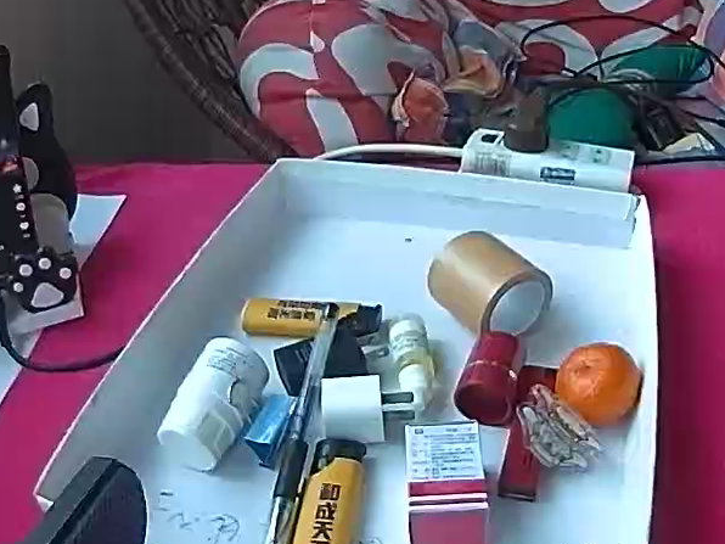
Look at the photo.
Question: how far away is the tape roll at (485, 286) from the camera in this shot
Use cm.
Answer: 38.4 cm

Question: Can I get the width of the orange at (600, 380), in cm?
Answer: 4.0 cm

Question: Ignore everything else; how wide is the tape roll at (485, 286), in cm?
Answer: 6.5 cm

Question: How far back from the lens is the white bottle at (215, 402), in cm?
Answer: 33.9 cm

